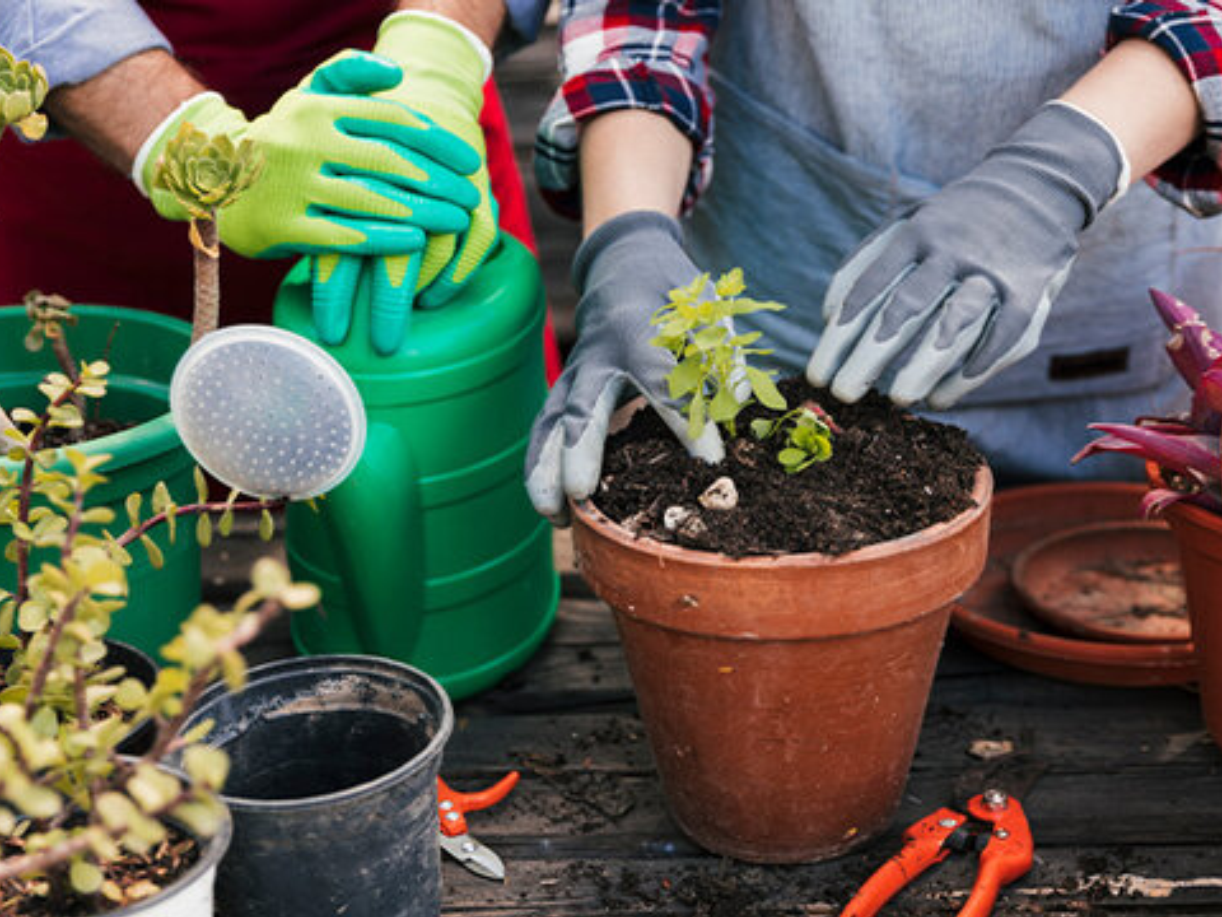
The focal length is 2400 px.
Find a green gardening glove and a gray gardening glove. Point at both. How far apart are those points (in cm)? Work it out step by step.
Green gardening glove: pixel (332, 166), depth ≈ 140.8 cm
Gray gardening glove: pixel (612, 357), depth ≈ 136.5 cm
Difference across the image ≈ 20.1 cm
Depth difference = 140.8 - 136.5 = 4.3 cm
Distance = √(difference across the image² + depth difference²) = √(20.1² + 4.3²) = 20.6 cm
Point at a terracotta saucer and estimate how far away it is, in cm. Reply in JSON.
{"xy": [1034, 632], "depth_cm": 148.8}
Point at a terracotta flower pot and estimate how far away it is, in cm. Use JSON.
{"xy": [785, 676], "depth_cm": 126.7}
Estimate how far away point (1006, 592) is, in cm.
157.7
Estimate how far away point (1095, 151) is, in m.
1.42
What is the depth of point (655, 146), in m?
1.52
